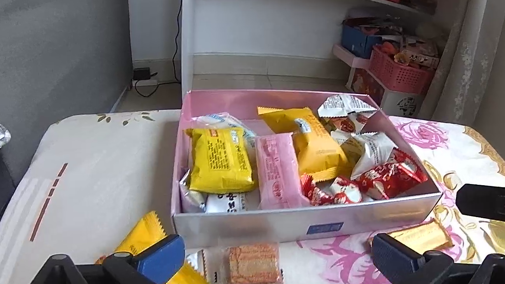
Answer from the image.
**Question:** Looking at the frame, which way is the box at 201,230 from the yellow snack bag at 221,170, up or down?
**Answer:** Down.

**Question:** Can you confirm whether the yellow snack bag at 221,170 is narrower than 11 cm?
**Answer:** Yes.

